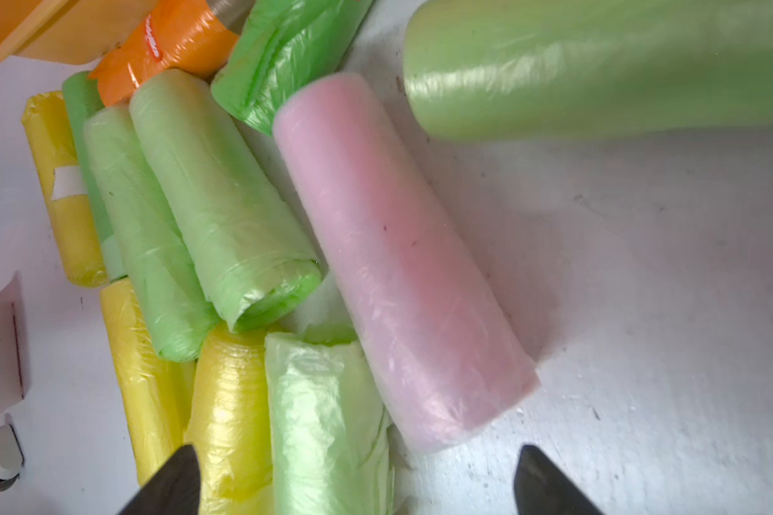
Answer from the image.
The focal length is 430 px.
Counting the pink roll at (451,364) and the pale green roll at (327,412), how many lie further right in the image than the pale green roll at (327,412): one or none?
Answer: one
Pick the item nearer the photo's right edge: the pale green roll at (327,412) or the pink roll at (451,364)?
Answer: the pink roll
